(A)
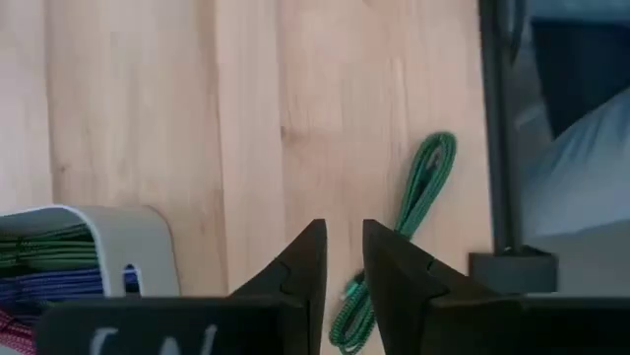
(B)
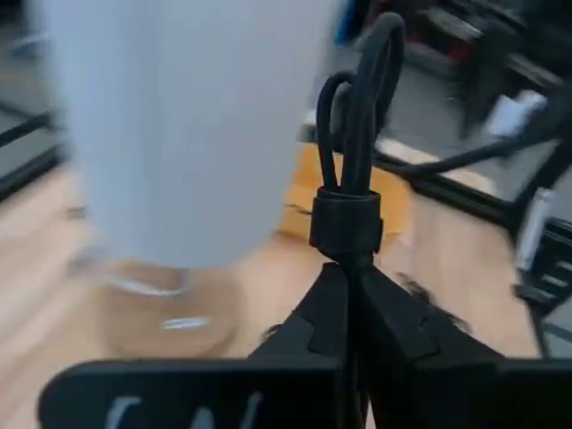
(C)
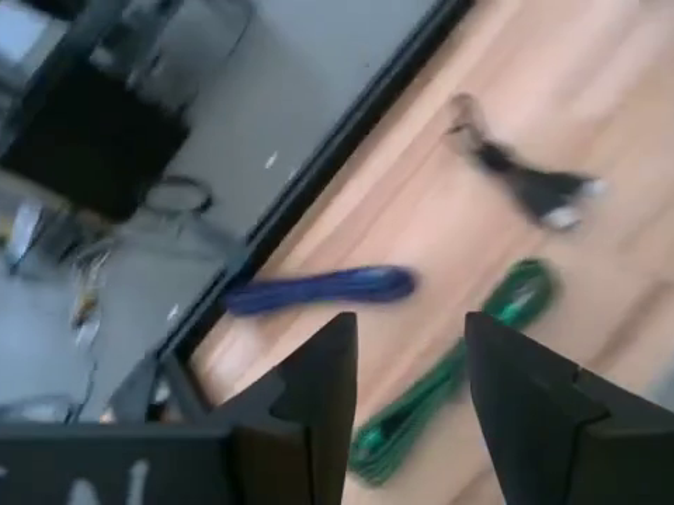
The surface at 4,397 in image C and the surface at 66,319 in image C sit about 18.3 inches from each other.
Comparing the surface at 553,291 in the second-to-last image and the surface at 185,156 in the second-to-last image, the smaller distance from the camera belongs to the surface at 185,156 in the second-to-last image.
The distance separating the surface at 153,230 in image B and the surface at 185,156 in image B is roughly 2.3 inches.
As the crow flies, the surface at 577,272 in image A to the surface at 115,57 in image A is 15.8 inches.
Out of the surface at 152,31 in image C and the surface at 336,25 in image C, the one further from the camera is the surface at 152,31 in image C.
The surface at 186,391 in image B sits 1.4 inches from the camera.
